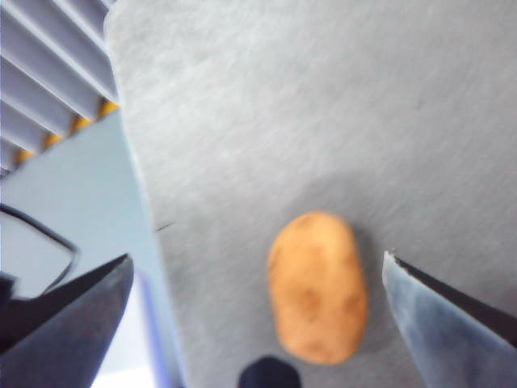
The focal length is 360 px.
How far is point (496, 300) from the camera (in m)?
0.238
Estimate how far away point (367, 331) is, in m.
0.255
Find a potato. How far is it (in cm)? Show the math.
Pixel: (315, 272)
Edges: (304, 215), (330, 363)
Apparent span = √((330 - 304)² + (363 - 215)²) = 150 px
Physical span ≈ 9.2 cm
Distance from the camera = focal length · physical span / apparent span = 360 · 9.2 / 150 = 22.1 cm
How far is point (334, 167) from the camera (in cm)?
30.7
